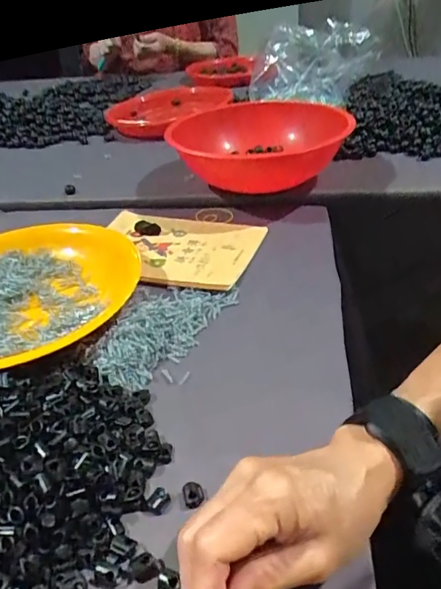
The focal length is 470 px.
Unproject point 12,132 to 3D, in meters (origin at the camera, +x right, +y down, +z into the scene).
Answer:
(-0.403, -0.313, 0.905)

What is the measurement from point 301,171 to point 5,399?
0.432 metres

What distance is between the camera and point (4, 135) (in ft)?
2.973

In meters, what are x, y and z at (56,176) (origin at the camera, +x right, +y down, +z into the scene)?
(-0.353, -0.255, 1.010)

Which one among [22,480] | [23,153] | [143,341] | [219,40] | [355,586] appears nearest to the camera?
[355,586]

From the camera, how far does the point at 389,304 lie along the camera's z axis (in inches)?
29.01

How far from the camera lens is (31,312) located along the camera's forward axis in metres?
0.482

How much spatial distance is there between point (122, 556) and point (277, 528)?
4.38 inches

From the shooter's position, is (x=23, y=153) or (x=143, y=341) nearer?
(x=143, y=341)

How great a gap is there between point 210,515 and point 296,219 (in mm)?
449

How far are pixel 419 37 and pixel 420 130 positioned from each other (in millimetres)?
2151

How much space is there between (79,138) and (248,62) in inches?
23.97

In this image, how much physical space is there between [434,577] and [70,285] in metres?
0.466

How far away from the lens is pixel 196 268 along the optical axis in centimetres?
53.5

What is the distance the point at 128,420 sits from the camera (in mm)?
357

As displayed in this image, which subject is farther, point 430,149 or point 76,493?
point 430,149

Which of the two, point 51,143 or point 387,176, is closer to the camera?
point 387,176

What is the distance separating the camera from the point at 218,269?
534 millimetres

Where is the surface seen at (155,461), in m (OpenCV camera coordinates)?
(-0.046, 0.118, 0.331)

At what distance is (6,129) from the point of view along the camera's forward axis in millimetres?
912

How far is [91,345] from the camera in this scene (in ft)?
1.385

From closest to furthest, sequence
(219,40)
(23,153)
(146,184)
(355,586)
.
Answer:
(355,586), (146,184), (23,153), (219,40)

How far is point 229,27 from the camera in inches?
63.76
